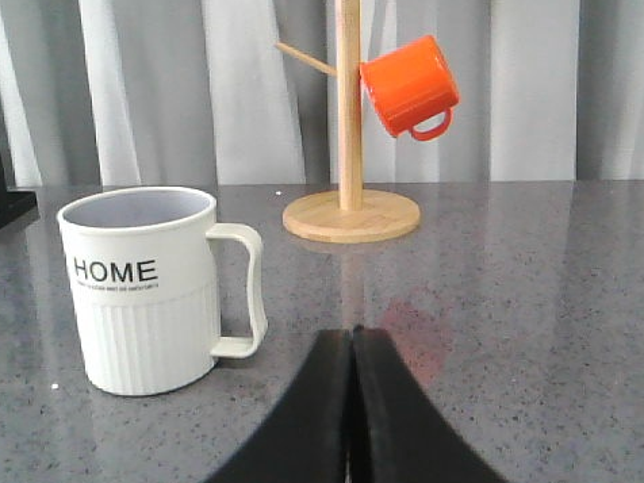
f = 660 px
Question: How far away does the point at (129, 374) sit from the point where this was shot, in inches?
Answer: 14.3 inches

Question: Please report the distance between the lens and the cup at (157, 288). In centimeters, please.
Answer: 34.7 centimeters

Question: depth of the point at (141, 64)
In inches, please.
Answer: 29.6 inches

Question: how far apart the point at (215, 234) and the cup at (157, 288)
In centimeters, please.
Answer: 4.1 centimeters

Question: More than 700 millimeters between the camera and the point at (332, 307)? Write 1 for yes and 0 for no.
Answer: 0

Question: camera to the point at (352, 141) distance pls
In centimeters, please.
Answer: 60.9 centimeters

